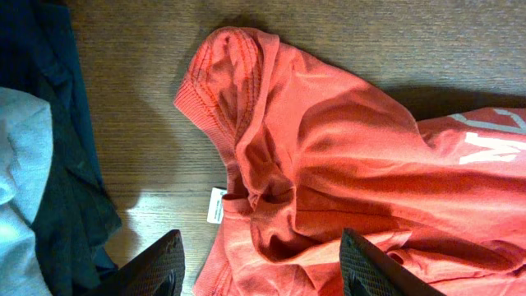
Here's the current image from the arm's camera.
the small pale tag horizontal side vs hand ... Left.
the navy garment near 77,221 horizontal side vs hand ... Left.
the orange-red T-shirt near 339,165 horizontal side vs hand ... Right.
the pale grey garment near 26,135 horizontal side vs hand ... Left.
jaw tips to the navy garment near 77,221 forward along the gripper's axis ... 2 inches.
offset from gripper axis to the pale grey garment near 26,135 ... Left: 4 inches / up: 1 inch.
